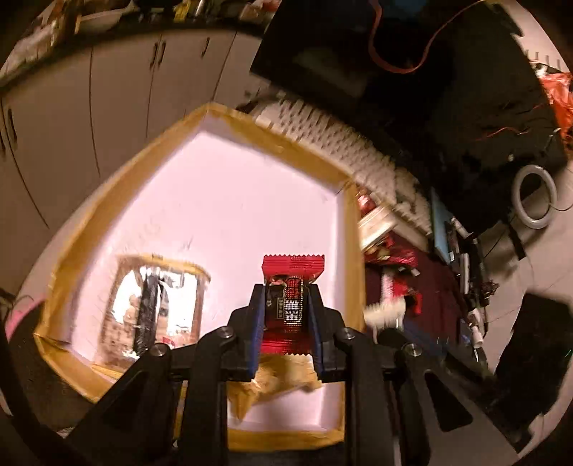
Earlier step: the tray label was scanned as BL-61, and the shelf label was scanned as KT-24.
**Question:** Next, the distance between the red candy packet seen at (292, 287) and the printed packet seen at (158, 305). Answer in mm.
**Answer:** It's about 92 mm.

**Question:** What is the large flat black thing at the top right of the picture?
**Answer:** A monitor or screen

**Question:** Verify: the red candy packet seen at (292, 287) has smaller depth from the camera than the spot at (456, 237). (yes/no)
**Answer:** yes

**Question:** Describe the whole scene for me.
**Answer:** A black gripper holds a small red and black packet over a white tray with a yellowish rim, which already has a couple of packets in it. To the right, a desk holds a white keyboard, a large black screen and a clutter of small items. Pale cabinets with dark handles stand in the background.

**Question:** Find the distance between the printed packet seen at (158, 305) and the camera. Answer in mm.
**Answer:** It's roughly 127 mm from the lens.

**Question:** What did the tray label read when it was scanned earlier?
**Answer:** The tray label read BL-61.

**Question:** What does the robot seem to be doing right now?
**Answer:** Moving a small packet over a tray

